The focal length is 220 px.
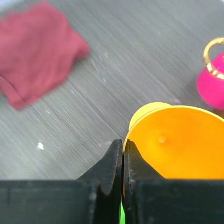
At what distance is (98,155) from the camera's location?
41.7 cm

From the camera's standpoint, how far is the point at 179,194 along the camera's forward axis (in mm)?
32

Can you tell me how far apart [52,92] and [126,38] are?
0.213m

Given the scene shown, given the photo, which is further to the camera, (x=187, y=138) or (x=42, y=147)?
(x=42, y=147)

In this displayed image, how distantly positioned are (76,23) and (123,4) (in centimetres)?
13.2

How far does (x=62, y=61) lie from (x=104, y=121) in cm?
14.9

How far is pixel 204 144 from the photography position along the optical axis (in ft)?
0.486

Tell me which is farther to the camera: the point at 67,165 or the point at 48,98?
the point at 48,98

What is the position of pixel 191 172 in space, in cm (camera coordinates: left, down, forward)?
(-6.0, 4.5, 15.7)

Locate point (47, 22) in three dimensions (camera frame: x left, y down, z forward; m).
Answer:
(0.139, -0.194, 0.481)

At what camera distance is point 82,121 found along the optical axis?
438mm

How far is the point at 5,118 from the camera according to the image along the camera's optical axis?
16.99 inches

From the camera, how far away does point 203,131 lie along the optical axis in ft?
0.474

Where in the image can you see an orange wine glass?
(190, 144)

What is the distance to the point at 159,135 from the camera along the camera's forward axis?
164 mm

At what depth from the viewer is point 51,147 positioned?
0.417 meters

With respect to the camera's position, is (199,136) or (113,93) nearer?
(199,136)

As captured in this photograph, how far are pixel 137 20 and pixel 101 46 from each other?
12.0 centimetres
